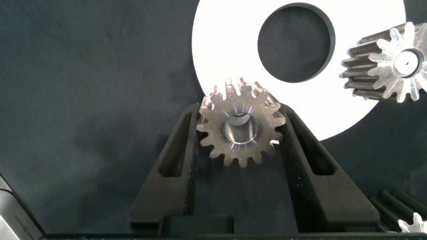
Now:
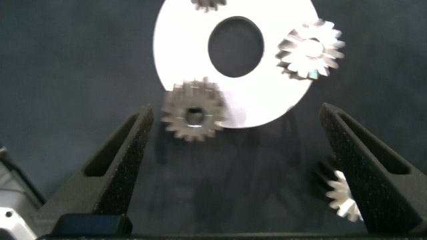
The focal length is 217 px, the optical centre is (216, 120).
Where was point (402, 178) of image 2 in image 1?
on the gripper
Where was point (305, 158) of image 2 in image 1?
hidden
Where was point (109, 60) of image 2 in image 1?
[124, 49]
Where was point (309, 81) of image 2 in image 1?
[377, 102]
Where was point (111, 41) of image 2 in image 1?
[129, 24]
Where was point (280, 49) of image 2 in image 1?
[351, 57]
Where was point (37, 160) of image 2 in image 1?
[27, 165]
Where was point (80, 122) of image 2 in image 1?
[83, 124]
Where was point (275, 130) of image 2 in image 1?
hidden
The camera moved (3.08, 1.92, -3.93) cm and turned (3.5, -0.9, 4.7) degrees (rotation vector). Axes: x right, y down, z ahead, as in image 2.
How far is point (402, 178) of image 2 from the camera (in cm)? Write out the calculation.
Match in image 1: it moves with the camera, so can't triangulate
Depth ≈ 7.5 cm
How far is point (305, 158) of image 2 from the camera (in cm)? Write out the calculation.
Match in image 1: hidden, so can't triangulate
Depth ≈ 19.8 cm
